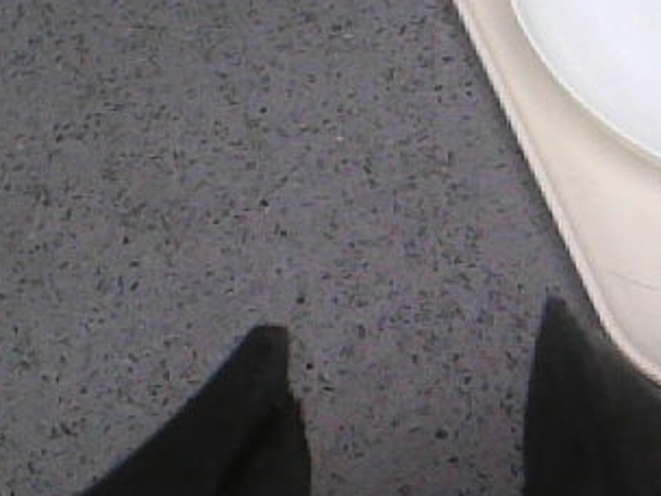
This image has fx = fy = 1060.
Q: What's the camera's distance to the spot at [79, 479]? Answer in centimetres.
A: Its depth is about 28.9 cm.
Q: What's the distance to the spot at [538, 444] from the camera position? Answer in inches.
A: About 4.8 in from the camera.
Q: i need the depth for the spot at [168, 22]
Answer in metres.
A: Somewhere near 0.348 m.
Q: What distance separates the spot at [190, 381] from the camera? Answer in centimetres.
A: Looks like 29.7 cm.
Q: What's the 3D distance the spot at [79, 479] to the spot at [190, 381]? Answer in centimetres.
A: approx 3.6 cm
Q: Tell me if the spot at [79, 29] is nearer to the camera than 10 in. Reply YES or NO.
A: NO.
